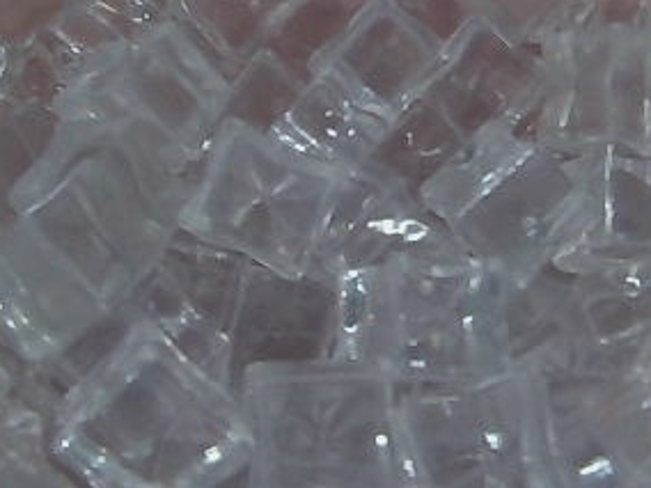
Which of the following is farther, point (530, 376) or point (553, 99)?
point (553, 99)

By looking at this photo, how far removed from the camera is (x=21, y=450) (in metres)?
0.154

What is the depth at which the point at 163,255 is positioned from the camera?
201 millimetres

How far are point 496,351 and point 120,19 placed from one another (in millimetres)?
108

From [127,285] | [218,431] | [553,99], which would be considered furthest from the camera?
[553,99]

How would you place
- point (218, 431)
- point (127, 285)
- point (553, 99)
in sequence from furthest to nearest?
point (553, 99) → point (127, 285) → point (218, 431)

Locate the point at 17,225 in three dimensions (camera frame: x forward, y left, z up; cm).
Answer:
(17.9, 5.1, 0.3)

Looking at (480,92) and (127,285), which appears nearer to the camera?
(127,285)

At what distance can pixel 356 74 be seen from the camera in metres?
0.223

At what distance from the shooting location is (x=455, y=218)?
0.665 ft

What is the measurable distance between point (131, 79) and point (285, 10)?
5.0 cm

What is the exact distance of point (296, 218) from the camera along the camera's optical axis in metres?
0.207

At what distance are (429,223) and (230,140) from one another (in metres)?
0.042

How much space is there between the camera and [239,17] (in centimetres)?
23.6

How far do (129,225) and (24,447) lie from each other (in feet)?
0.164

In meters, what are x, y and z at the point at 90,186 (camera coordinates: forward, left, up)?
(0.189, 0.041, 0.010)

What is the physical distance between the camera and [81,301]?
177 mm

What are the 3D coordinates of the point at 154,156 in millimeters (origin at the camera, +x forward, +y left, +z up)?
(204, 33, 17)

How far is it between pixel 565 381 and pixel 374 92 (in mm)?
77

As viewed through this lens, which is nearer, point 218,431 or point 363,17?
point 218,431

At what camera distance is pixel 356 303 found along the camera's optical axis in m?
0.193

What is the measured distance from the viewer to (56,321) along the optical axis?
17.4 centimetres

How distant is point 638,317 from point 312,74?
87 millimetres
